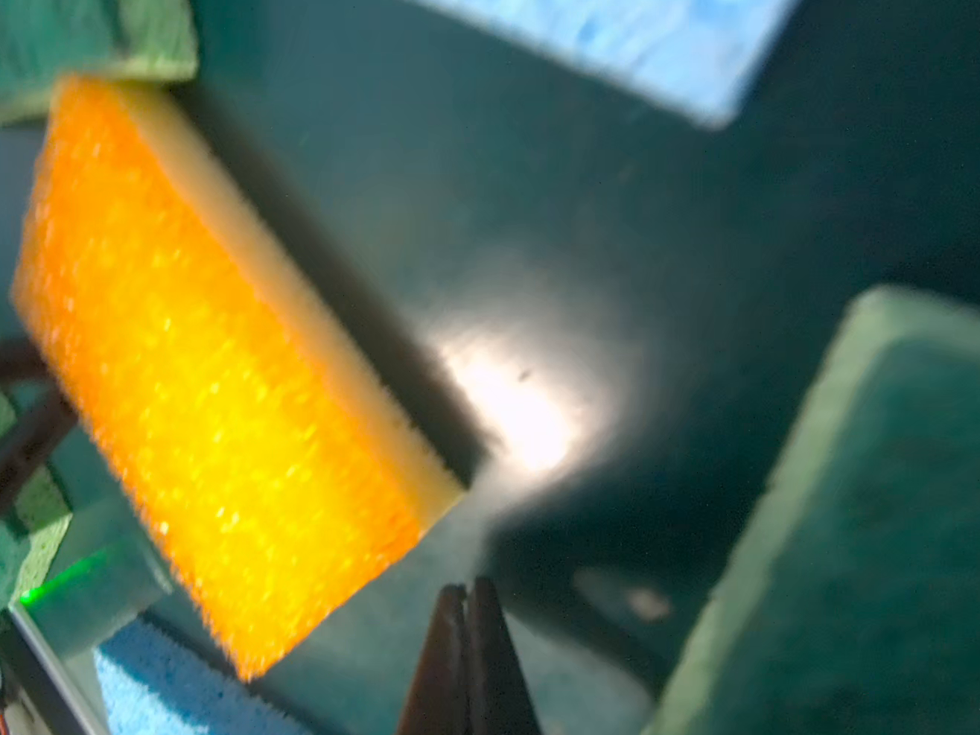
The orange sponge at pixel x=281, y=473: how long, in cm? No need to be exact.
Around 11 cm.
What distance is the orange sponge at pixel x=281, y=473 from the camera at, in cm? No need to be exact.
Around 9 cm.
